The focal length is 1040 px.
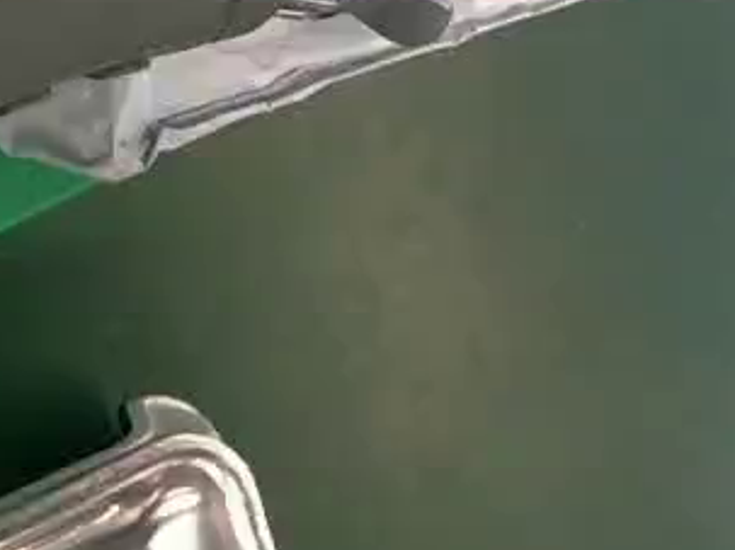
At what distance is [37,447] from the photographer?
30.4 centimetres

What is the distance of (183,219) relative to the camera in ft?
1.069

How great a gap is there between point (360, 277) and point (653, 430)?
179 mm

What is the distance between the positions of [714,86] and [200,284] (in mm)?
281

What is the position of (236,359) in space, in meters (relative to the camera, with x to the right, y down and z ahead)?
(-0.039, 0.026, 0.336)

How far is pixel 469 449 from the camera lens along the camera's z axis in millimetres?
393

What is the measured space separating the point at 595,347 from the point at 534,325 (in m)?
0.039

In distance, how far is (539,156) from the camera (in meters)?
0.412

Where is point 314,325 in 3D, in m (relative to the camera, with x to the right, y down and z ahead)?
(-0.016, 0.017, 0.352)

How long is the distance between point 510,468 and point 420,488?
0.046m

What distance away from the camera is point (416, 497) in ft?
1.240

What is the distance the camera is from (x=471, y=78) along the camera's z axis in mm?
390

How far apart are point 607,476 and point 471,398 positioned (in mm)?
91

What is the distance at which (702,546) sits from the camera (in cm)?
48.7

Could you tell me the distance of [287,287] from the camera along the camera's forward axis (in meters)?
0.346

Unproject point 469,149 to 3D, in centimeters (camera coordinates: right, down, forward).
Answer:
(3.9, -4.7, 38.9)

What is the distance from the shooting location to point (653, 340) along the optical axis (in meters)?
0.459
